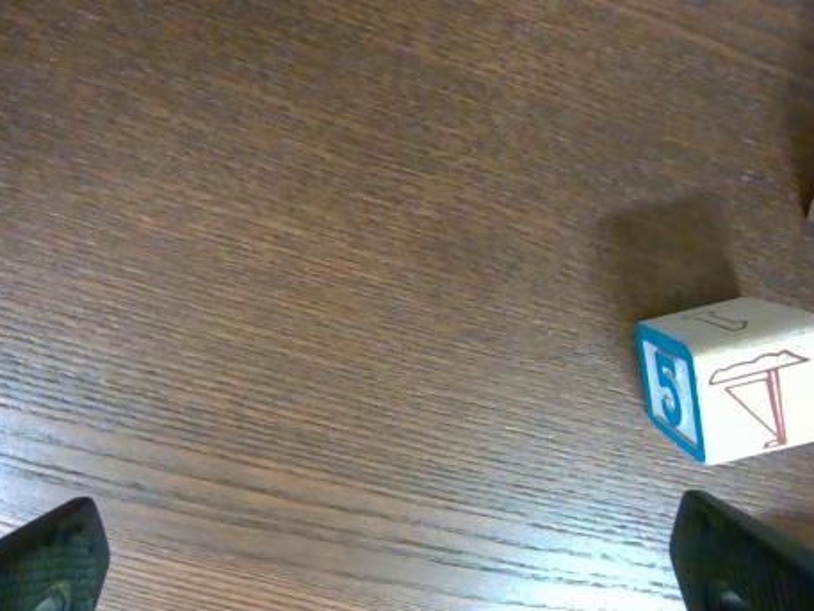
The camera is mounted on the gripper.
The line drawing seen at [750, 373] - right of the hand or not? Answer yes or no. yes
What's the depth to the line drawing seen at [750, 373]? No need to be exact. about 5 in
